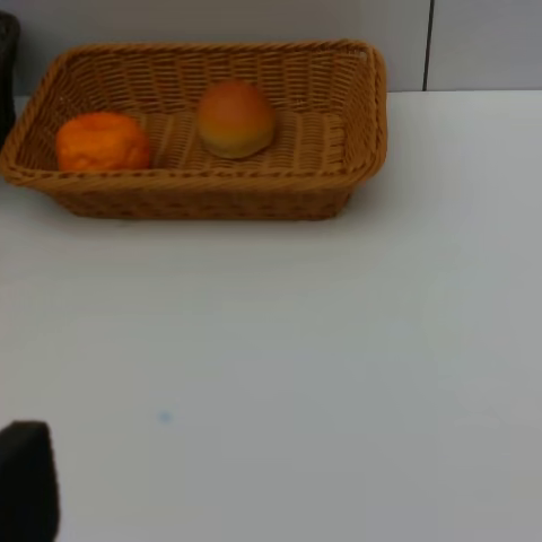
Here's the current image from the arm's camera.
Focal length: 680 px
Kindly provide the distance between the tangerine at (102, 141) and the tan basket at (192, 197). Round it.
roughly 8 cm
How long is the tan basket please? Round it.
roughly 29 cm
What is the distance between the camera and the tan basket? Round it.
roughly 51 cm
How far is the tangerine from me, looking through this camera? Round it.
roughly 52 cm
